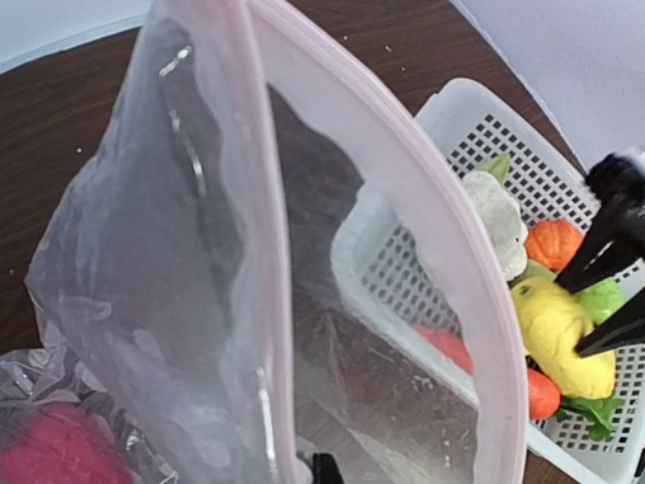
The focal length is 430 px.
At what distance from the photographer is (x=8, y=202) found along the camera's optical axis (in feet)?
0.970

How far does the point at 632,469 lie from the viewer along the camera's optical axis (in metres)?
0.278

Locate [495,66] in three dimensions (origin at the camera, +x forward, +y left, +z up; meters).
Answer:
(0.586, -0.269, 0.270)

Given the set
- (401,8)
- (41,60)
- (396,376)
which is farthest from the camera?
(401,8)

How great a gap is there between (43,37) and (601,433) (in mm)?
696

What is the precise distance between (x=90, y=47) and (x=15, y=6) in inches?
3.80

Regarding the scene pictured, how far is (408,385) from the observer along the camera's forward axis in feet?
1.042

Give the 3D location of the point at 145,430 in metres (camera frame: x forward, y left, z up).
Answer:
(0.251, 0.118, -0.126)

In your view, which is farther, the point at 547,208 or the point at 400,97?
the point at 400,97

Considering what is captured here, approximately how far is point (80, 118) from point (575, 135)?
68.7 cm

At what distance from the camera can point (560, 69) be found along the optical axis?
0.572m

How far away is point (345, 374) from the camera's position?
0.319 m

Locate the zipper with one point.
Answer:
(396, 174)

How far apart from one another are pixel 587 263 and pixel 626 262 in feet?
0.101

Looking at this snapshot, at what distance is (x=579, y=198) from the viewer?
1.272ft

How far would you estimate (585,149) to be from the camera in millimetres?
592

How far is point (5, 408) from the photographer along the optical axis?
0.765ft

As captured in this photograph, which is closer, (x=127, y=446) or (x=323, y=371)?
(x=127, y=446)
